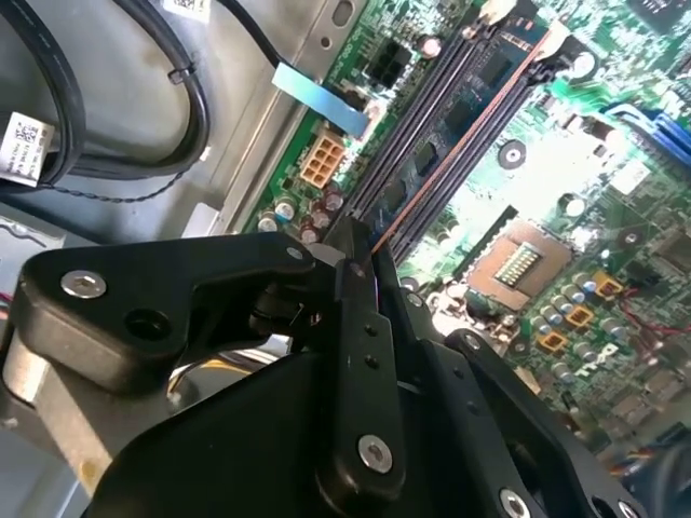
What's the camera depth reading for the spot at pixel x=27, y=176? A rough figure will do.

The spot at pixel x=27, y=176 sits 15 centimetres from the camera.

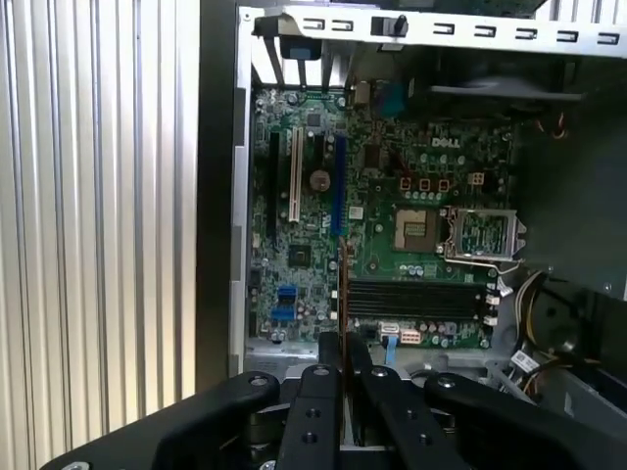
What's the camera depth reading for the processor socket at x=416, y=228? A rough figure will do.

The processor socket at x=416, y=228 sits 37 centimetres from the camera.

